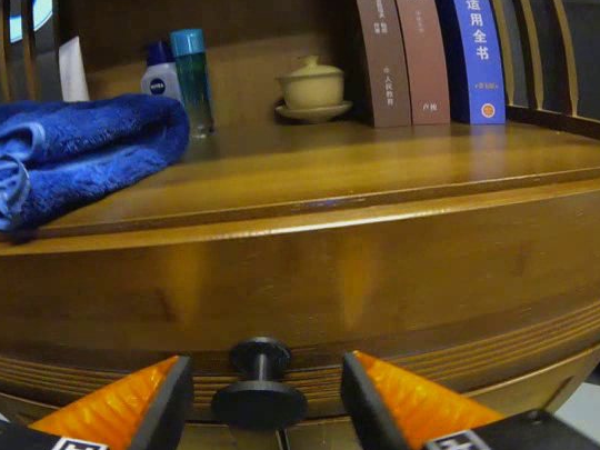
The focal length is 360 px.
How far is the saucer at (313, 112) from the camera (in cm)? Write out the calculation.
Actual size ≈ 7.0 cm
Opposite edges: (280, 114), (346, 110)
Size in pixels = √((346 − 280)² + (114 − 110)²) = 66 px
Distance from the camera = focal length × actual size / size in pixels = 360 × 7.0 / 66 = 38.2 cm
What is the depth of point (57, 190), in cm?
15.3
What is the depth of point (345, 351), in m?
0.142
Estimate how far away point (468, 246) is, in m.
0.125
